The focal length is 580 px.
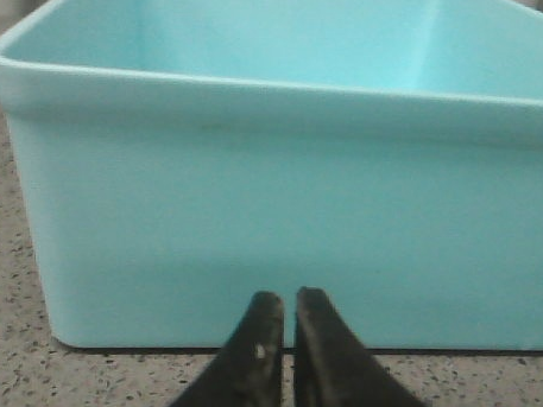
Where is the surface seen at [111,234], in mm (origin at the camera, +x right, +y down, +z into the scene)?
(-47, 9, 173)

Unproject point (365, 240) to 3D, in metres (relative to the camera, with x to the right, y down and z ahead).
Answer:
(0.030, 0.012, 0.184)

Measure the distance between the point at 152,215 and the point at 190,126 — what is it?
31 mm

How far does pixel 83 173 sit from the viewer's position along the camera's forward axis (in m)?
0.16

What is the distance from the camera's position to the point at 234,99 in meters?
0.15

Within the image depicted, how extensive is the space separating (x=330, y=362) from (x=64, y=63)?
0.17 meters

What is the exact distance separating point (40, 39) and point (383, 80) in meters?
0.34

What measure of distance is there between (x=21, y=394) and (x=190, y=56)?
0.32 m

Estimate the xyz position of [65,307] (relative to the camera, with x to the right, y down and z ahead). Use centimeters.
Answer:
(-6.5, 3.3, 18.8)

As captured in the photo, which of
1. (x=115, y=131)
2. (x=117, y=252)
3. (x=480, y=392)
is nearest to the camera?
(x=115, y=131)

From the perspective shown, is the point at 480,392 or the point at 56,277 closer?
the point at 56,277

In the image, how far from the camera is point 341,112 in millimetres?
159

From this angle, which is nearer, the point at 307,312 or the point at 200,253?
the point at 307,312

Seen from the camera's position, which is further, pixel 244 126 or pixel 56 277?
pixel 56 277

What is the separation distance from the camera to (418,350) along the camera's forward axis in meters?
0.22

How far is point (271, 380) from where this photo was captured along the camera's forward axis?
79mm

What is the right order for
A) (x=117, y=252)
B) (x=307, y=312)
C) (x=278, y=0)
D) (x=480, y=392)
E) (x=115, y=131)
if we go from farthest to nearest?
(x=278, y=0) → (x=480, y=392) → (x=117, y=252) → (x=115, y=131) → (x=307, y=312)

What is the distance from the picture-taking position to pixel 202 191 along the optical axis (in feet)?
0.55

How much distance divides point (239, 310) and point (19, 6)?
57.3 cm

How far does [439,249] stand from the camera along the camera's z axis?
19.0 cm

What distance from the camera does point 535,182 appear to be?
18.0 cm

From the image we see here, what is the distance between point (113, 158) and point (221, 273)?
0.05 meters

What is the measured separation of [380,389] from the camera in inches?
2.95
